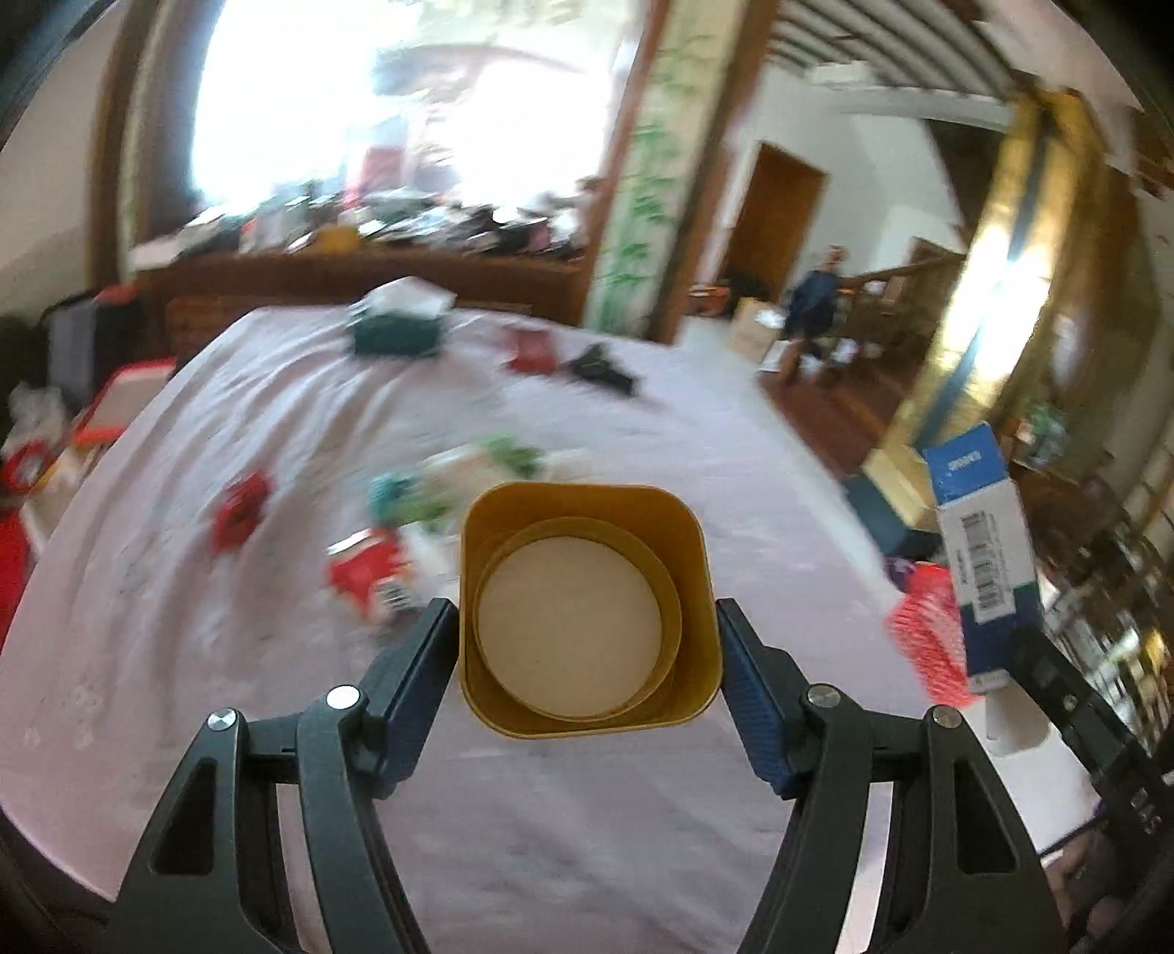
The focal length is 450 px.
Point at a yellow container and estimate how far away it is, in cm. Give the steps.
Position in the image: (650, 514)
Opposite edges: (462, 610), (715, 610)
Size in pixels = 715 − 462 = 253 px
True size ≈ 6.6 cm
Depth = focal length × true size / size in pixels = 450 × 6.6 / 253 = 11.7 cm
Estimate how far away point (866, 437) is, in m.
2.41
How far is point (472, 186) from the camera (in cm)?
102.4
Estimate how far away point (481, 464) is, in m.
0.36
